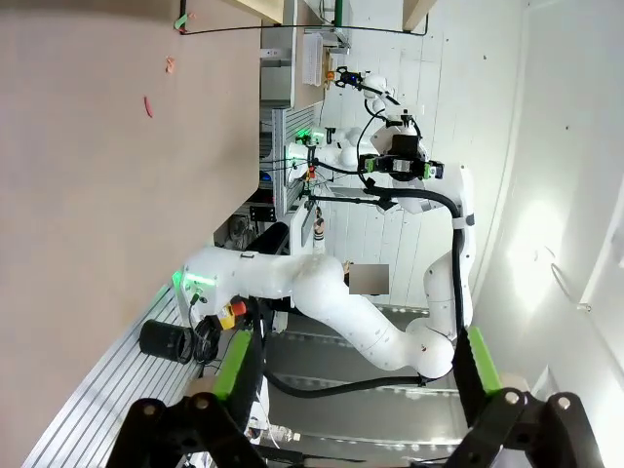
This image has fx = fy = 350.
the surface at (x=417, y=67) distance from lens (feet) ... 9.8
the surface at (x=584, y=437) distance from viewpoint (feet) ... 0.2
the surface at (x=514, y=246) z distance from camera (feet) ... 9.8
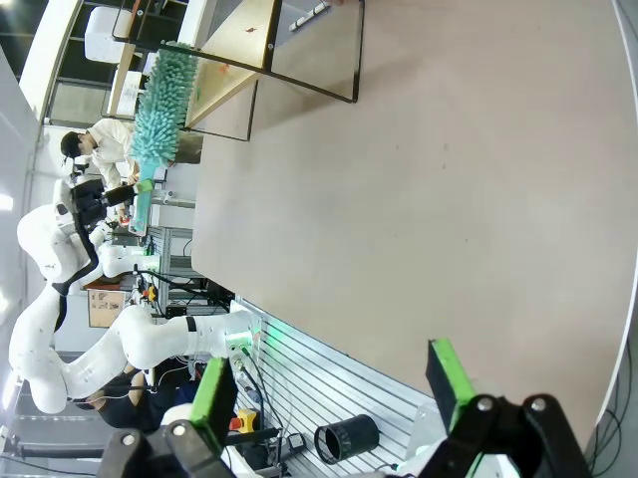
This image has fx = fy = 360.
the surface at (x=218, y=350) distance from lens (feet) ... 3.3
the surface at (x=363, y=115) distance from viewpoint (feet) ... 1.7
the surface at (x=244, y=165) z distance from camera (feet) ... 2.8
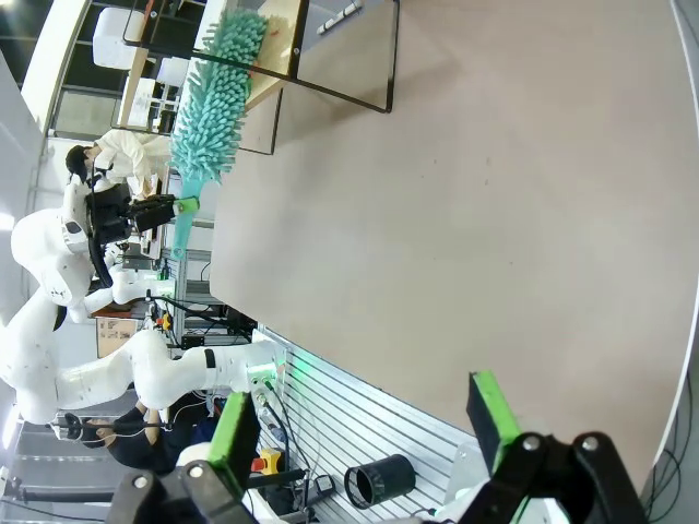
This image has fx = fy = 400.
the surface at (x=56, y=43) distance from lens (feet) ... 10.8
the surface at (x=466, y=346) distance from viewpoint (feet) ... 1.3
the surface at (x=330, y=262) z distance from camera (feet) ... 2.0
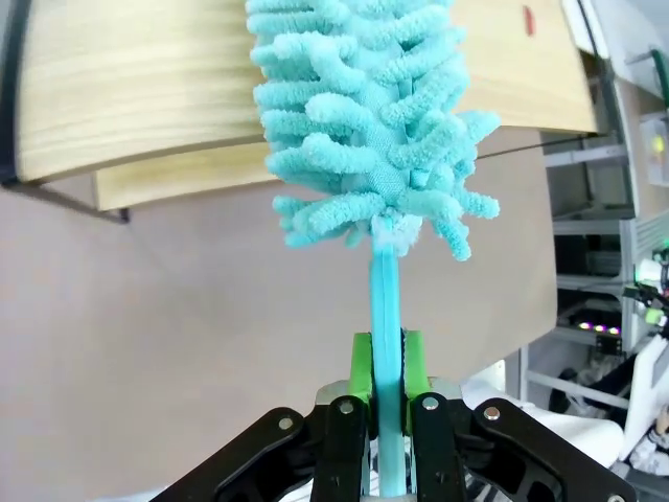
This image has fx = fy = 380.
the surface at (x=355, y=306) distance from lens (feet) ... 1.8
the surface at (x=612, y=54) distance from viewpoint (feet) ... 3.6
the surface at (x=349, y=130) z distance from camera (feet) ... 0.4
